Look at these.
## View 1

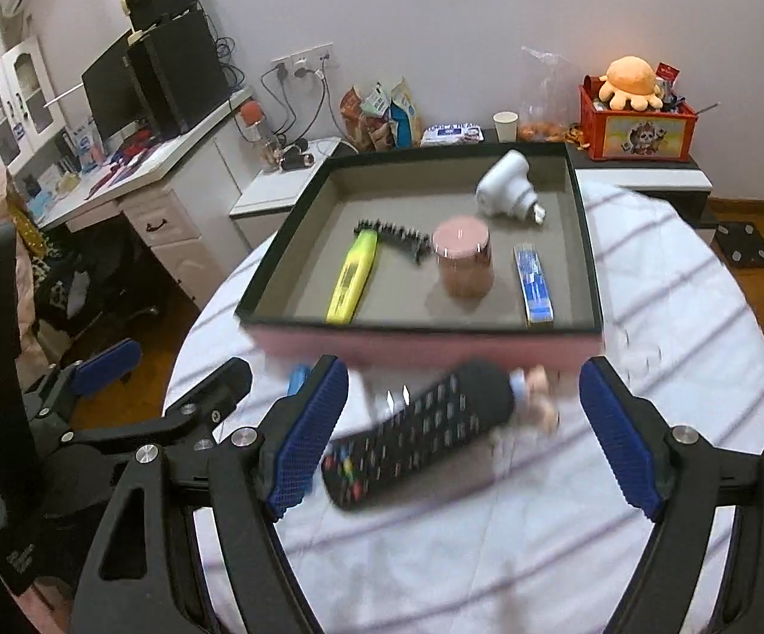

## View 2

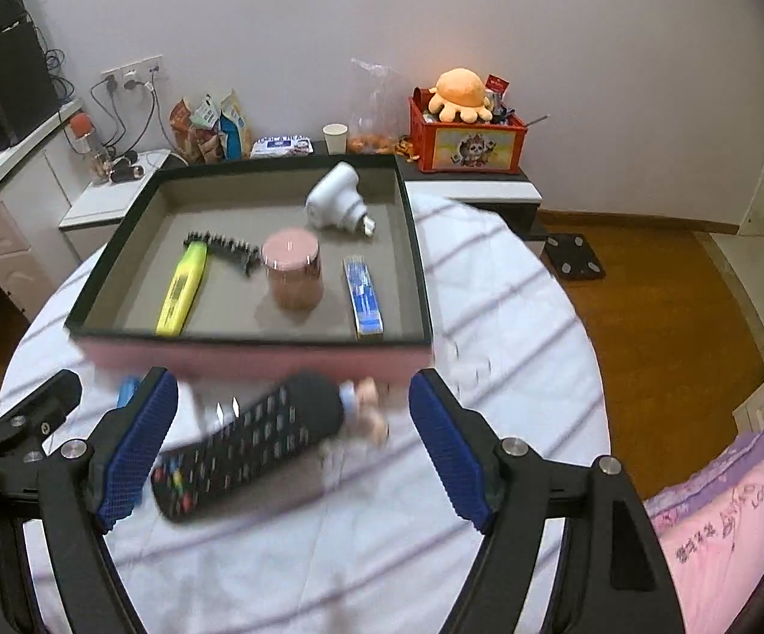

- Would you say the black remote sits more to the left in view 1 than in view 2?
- No.
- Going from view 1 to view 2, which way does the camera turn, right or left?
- Right.
